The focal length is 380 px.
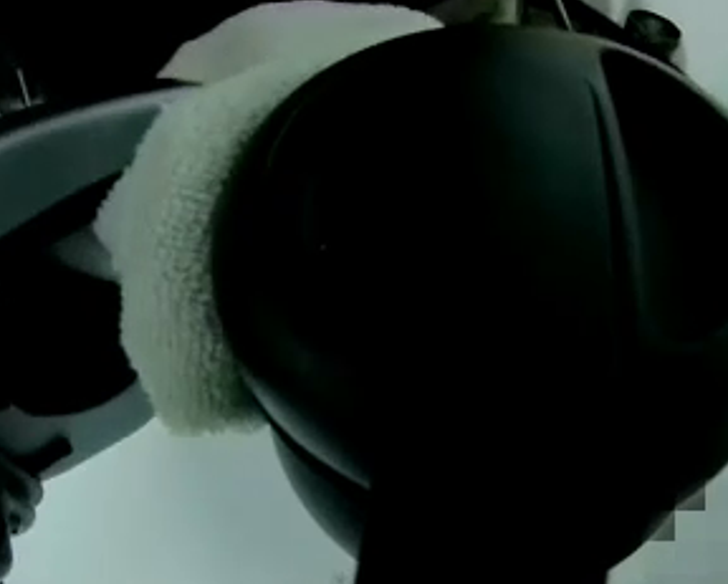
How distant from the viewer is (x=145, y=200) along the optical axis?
0.070m

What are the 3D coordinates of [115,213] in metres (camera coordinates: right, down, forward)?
(-0.050, -0.018, 0.075)

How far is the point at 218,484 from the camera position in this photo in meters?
0.259

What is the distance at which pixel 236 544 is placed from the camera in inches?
9.28

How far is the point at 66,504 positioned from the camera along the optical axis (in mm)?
278

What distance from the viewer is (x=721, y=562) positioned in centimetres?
15.6

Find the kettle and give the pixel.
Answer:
[516,251]

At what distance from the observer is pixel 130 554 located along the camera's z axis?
0.246 meters

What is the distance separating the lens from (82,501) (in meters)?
0.276

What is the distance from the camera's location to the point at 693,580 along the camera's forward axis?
155 mm
